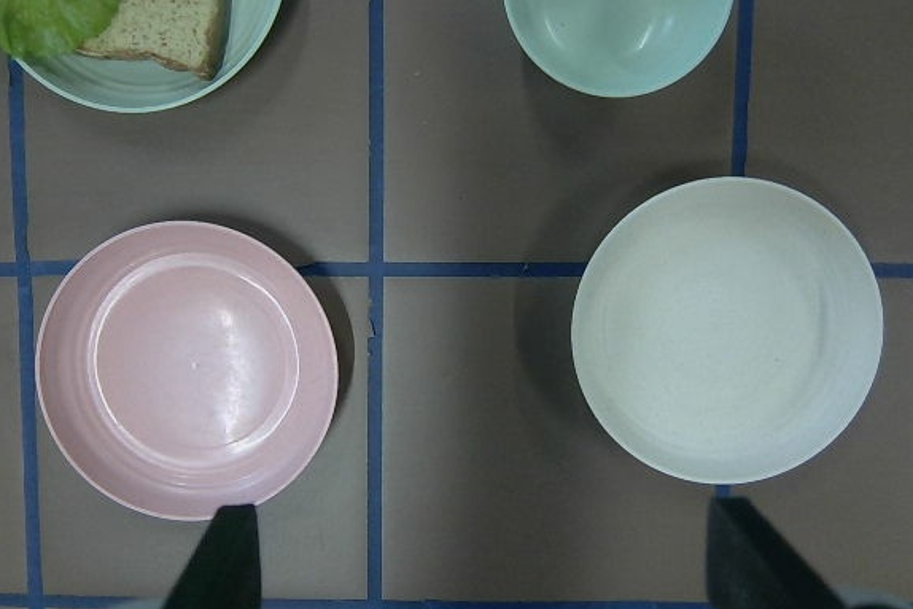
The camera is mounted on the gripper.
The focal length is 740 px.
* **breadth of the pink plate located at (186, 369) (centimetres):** 20.8
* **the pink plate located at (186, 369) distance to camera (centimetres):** 51.5
